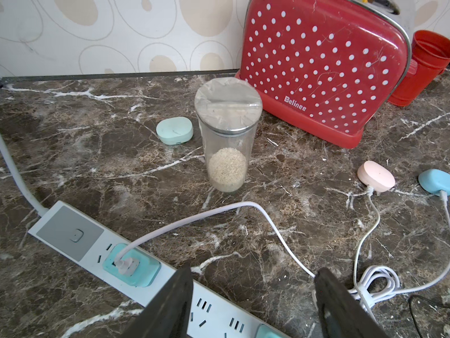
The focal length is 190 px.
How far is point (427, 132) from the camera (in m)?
0.442
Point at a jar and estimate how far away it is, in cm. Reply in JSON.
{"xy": [227, 139], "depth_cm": 19.0}
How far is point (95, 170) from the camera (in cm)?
30.2
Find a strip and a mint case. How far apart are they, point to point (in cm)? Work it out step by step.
Strip: at (70, 234), depth ~ 23.1 cm
Mint case: at (174, 130), depth ~ 32.3 cm
Difference in the image plane ~ 16.2 cm
Depth difference = 32.3 - 23.1 = 9.2 cm
Distance = sqrt(difference in the image plane**2 + depth difference**2) = sqrt(16.2**2 + 9.2**2) = 18.6 cm
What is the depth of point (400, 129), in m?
0.434
